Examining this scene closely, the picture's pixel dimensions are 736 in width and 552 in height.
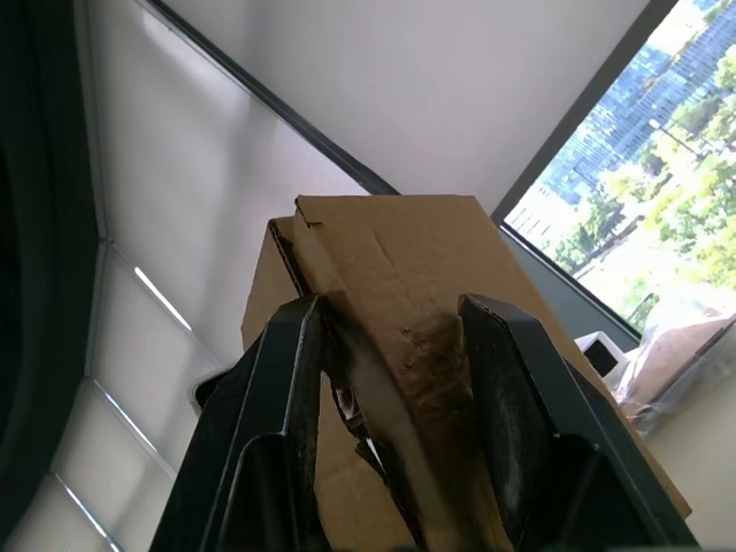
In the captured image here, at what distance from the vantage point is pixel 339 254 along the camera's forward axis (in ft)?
0.34

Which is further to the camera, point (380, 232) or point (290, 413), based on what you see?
point (380, 232)

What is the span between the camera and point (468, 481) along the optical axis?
80mm

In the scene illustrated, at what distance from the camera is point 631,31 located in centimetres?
72.6

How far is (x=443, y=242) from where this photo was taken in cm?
12.3

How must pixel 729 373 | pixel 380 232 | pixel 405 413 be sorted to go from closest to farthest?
pixel 405 413 → pixel 380 232 → pixel 729 373

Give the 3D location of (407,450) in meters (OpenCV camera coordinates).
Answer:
(0.008, 0.034, 0.085)

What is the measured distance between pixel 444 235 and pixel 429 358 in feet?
0.14

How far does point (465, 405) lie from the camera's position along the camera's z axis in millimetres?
90

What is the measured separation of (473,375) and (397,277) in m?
0.03

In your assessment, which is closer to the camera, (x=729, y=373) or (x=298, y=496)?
(x=298, y=496)

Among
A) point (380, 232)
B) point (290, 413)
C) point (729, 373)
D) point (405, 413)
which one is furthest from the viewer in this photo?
point (729, 373)

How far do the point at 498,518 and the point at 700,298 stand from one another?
1.809ft

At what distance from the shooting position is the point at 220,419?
64 mm

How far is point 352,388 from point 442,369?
0.070 feet

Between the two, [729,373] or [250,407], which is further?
[729,373]

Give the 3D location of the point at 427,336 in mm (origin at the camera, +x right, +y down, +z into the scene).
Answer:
(13, 14, 97)

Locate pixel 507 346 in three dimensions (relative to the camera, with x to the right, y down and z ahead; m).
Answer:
(0.023, 0.012, 0.073)

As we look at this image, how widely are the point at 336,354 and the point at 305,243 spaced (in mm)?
27

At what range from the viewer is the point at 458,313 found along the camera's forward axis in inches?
4.18

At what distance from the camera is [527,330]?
76mm

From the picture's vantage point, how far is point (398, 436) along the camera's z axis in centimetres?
8.7
